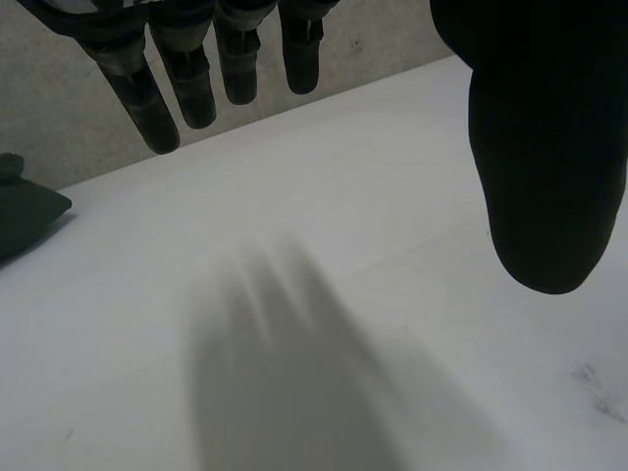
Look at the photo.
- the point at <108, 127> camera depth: 25.2 in.
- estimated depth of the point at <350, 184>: 14.1 in.
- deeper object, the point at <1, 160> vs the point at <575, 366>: The point at <1, 160>.
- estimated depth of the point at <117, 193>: 20.7 in.
